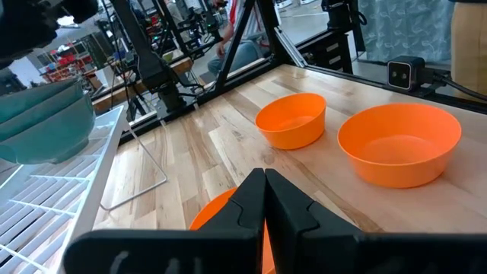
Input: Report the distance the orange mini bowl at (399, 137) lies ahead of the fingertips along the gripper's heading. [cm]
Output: Around 21.2 centimetres
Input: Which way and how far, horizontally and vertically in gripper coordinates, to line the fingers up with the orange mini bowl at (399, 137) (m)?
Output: Right by 0.195 metres; down by 0.054 metres
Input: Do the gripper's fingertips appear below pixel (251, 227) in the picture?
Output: No
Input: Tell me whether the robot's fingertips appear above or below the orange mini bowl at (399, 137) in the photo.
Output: Below
